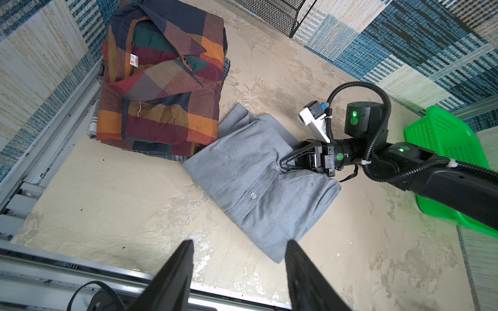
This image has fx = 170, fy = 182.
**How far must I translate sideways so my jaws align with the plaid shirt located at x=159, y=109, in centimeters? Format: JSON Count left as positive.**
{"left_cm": 13.2}

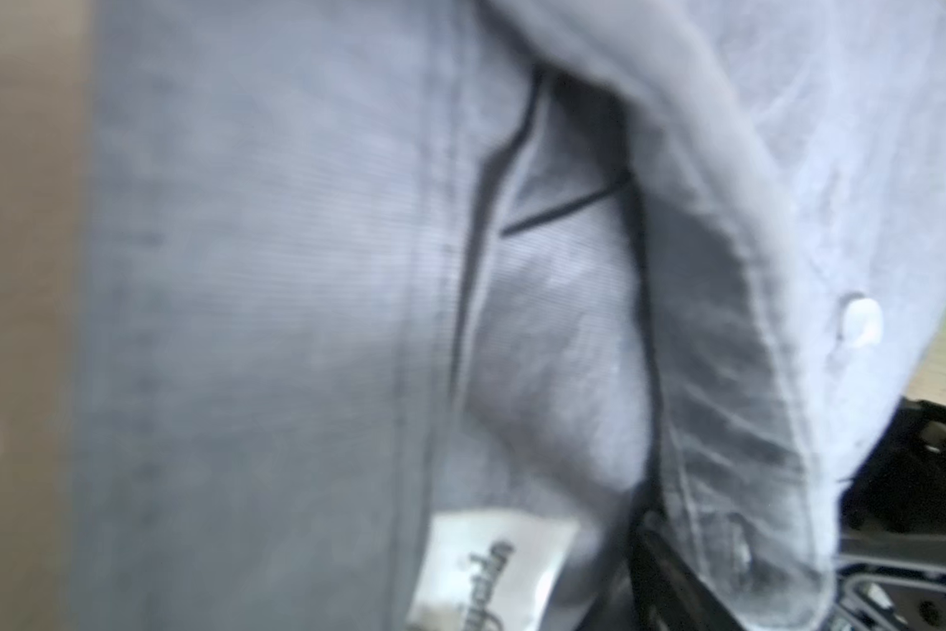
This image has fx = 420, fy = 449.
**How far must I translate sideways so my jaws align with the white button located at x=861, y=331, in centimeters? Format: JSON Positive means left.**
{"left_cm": -11.9}

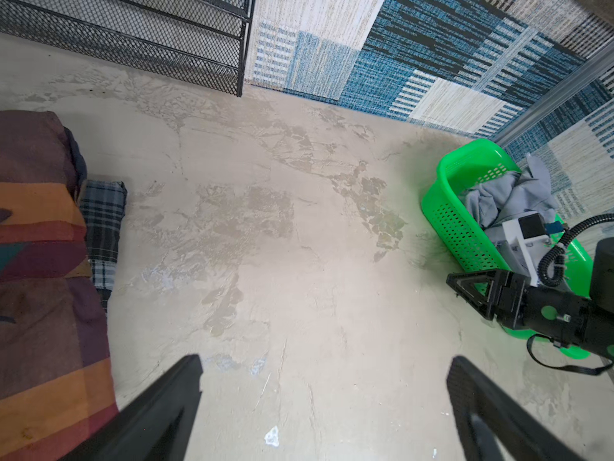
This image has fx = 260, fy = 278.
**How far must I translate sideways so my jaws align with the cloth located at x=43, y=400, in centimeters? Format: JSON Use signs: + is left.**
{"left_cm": 20.5}

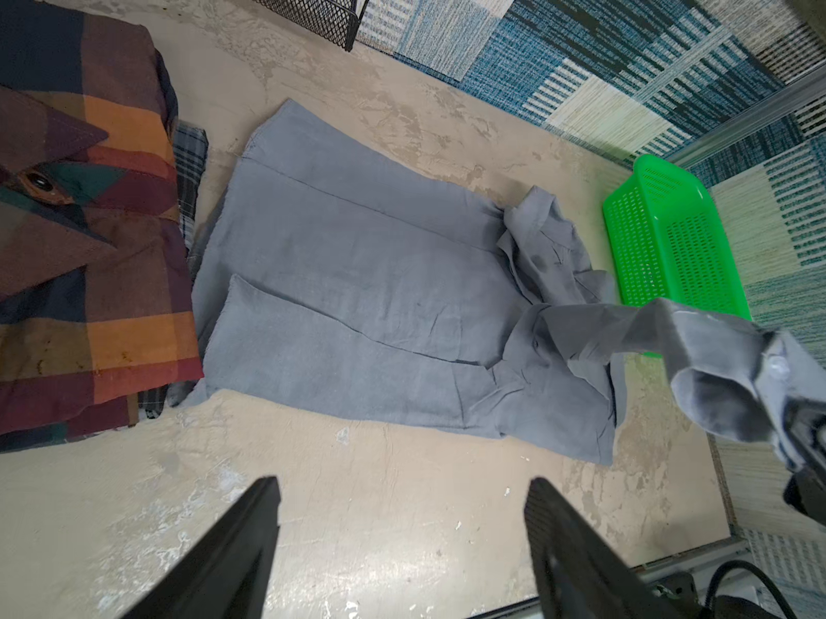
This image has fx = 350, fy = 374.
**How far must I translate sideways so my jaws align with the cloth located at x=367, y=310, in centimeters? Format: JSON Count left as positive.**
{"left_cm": 3.6}

